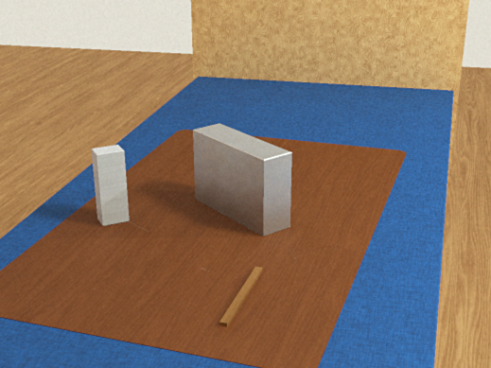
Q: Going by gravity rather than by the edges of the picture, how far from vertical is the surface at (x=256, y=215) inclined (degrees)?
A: 0 deg
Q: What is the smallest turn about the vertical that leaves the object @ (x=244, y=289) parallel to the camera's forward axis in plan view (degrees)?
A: 18 deg
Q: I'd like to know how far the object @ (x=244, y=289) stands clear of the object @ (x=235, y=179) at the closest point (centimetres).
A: 9 cm
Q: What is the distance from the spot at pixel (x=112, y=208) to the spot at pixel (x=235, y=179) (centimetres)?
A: 16 cm
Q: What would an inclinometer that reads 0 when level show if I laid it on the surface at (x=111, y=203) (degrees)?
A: 90 deg
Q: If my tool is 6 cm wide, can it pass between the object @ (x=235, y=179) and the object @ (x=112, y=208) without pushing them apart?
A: yes
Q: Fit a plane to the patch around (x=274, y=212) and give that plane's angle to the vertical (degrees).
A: 0 deg
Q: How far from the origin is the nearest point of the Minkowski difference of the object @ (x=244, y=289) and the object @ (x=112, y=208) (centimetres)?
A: 21 cm
